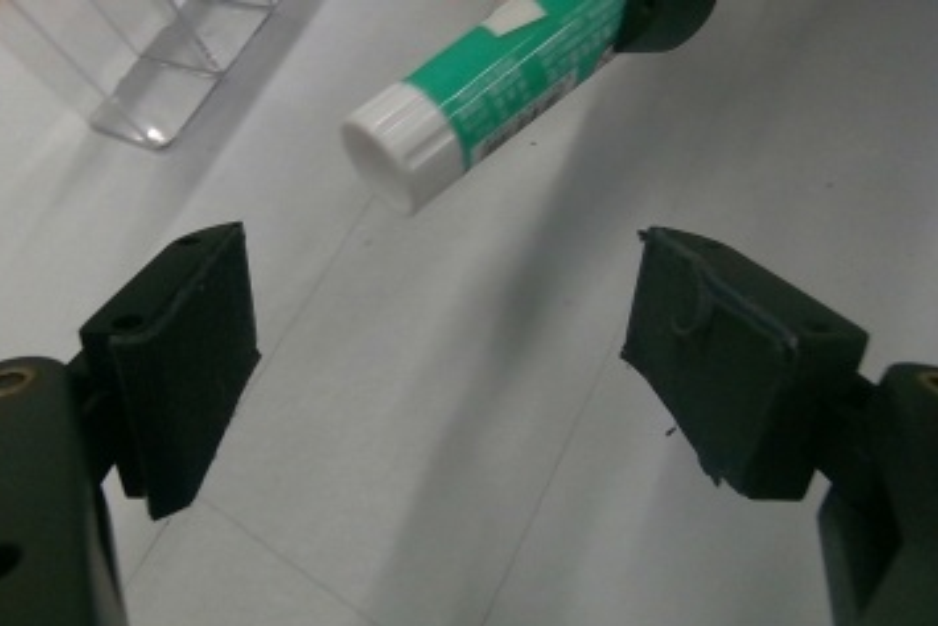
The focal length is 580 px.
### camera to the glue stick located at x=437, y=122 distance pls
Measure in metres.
0.115 metres

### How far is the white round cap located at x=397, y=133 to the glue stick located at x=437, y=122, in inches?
0.3 inches

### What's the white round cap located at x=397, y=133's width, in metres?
0.022 metres

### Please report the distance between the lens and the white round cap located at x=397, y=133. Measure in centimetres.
11.4 centimetres

